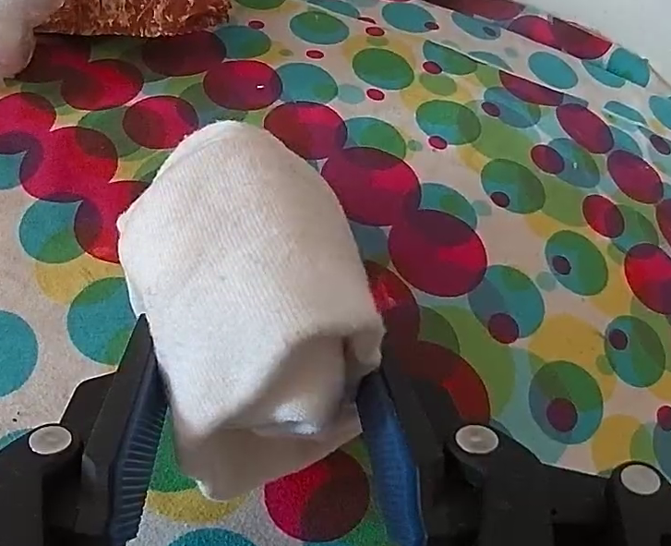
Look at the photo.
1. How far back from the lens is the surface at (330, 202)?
around 0.11 metres
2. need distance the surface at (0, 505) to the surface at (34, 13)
around 0.15 metres
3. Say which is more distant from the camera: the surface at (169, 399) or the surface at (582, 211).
the surface at (582, 211)
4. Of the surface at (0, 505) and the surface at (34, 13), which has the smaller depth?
the surface at (0, 505)
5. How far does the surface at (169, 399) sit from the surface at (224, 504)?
around 0.04 metres
